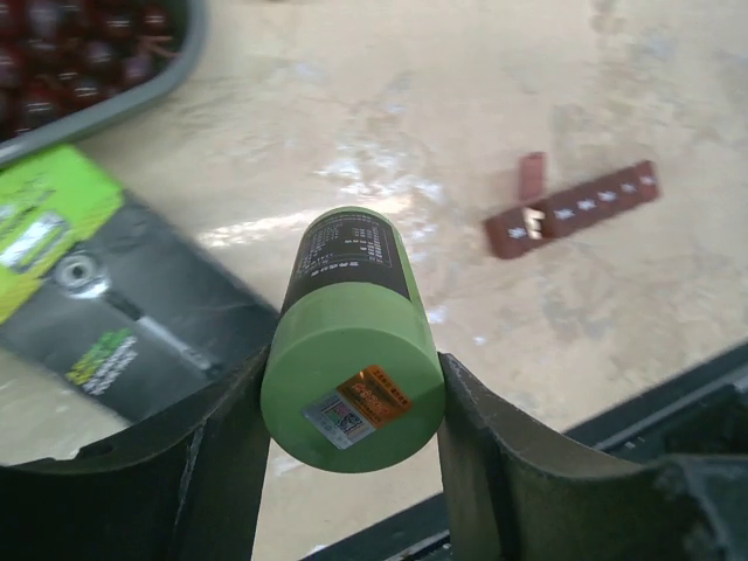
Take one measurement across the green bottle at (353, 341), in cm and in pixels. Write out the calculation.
True size ≈ 4.4 cm
Edge pixels: (280, 323), (437, 362)
Size in the image = √((437 − 280)² + (362 − 323)²) = 162 px
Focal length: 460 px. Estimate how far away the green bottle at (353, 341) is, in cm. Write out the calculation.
Distance = focal length × true size ÷ size in the image = 460 × 4.4 ÷ 162 = 12.5 cm
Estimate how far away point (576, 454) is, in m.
0.069
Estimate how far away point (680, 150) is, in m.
0.491
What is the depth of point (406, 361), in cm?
11.3
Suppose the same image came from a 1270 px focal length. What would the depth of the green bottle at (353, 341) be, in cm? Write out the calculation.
Distance = focal length × true size ÷ size in the image = 1270 × 4.4 ÷ 162 = 34.5 cm
